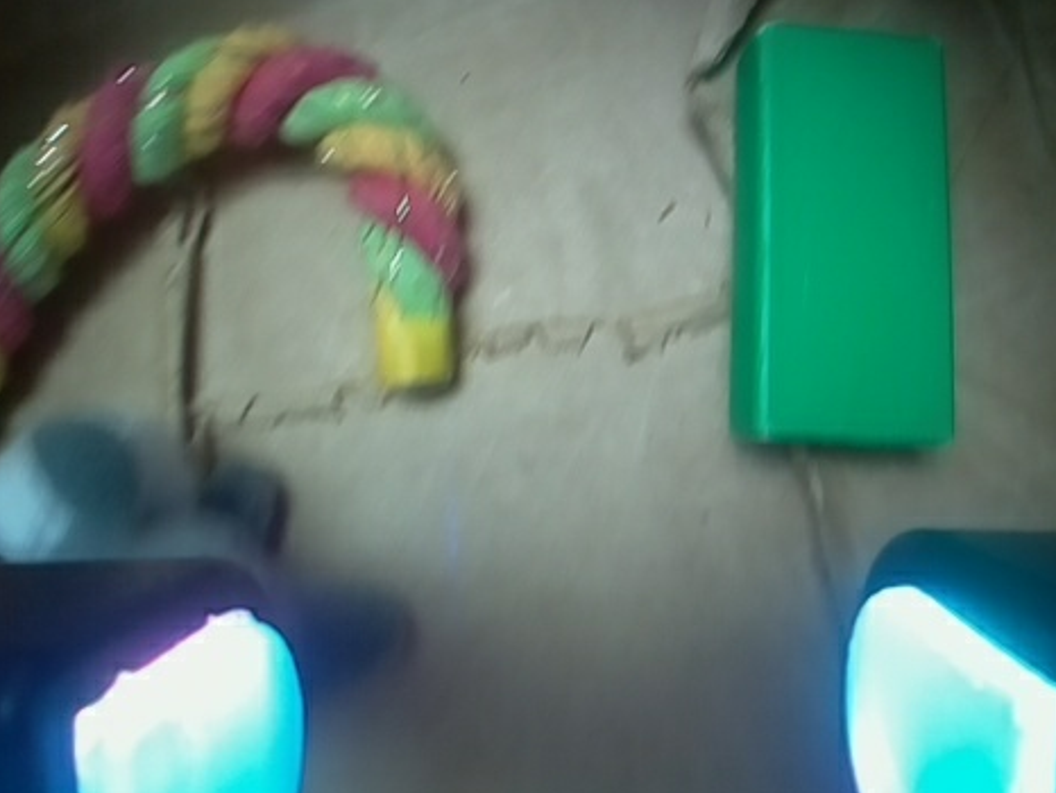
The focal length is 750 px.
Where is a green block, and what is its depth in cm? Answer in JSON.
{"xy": [844, 236], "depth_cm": 10.5}
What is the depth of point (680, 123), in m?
0.13
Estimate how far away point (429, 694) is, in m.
0.12
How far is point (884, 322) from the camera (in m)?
0.10
